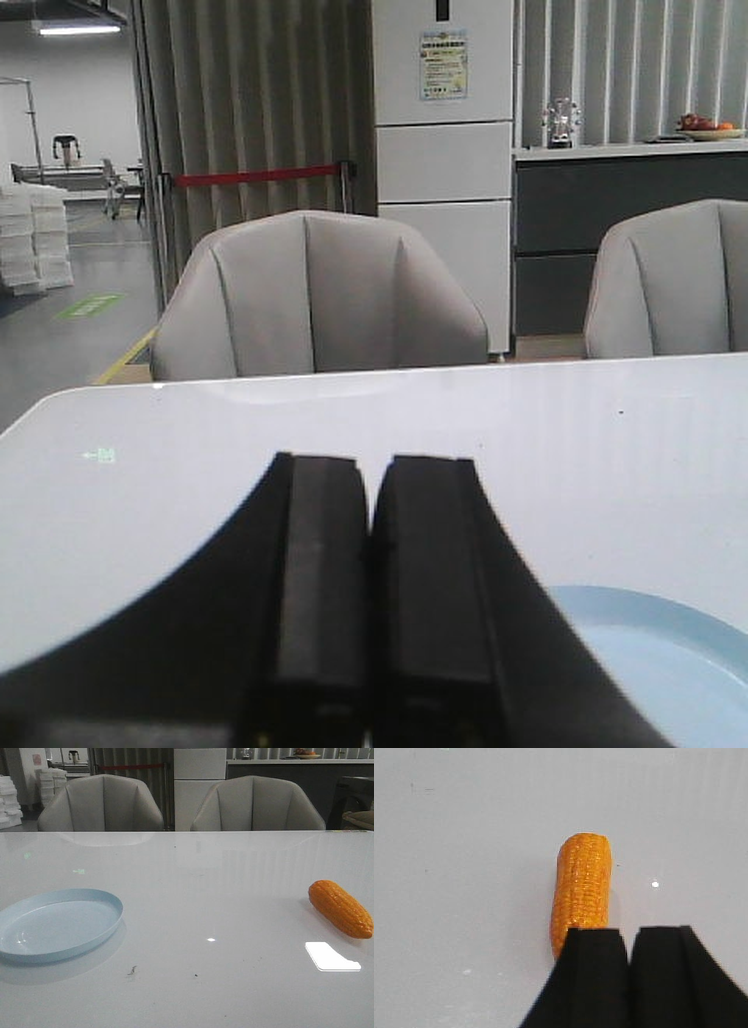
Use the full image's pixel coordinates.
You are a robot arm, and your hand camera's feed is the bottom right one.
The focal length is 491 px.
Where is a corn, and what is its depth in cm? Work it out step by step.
Pixel: (581, 890)
Edge pixels: (554, 893), (609, 898)
Apparent span = √((609 − 554)² + (898 − 893)²) = 55 px
Physical span ≈ 3.9 cm
Depth = focal length × physical span ÷ apparent span = 491 × 3.9 ÷ 55 = 34.8 cm
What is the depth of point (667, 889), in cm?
41.9
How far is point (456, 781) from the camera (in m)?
0.565
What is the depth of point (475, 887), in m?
0.400
